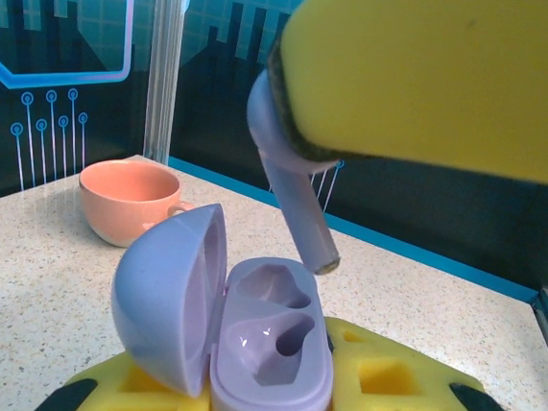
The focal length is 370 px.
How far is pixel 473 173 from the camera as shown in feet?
1.89

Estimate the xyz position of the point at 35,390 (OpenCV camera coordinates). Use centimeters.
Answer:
(-17.9, 13.8, 27.3)

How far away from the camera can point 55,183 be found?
21.72 inches

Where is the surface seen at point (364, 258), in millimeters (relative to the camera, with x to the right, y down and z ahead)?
(132, 78, 553)

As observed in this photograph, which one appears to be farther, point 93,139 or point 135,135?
point 135,135

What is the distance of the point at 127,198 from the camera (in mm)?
488

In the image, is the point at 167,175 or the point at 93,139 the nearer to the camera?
the point at 167,175

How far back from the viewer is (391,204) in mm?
638

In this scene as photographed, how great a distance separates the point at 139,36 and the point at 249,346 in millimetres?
688

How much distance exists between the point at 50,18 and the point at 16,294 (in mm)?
358

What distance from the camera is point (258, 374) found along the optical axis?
0.06m

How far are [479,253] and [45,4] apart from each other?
0.73m

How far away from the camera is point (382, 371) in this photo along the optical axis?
68 millimetres

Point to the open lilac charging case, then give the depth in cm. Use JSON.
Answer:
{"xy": [268, 357], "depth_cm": 6.6}

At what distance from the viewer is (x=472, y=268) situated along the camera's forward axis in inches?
24.45

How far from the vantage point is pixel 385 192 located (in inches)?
25.04

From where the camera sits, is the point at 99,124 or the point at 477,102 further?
the point at 99,124

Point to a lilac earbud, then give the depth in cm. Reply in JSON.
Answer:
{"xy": [291, 180], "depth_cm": 5.3}

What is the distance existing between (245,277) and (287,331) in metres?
0.02
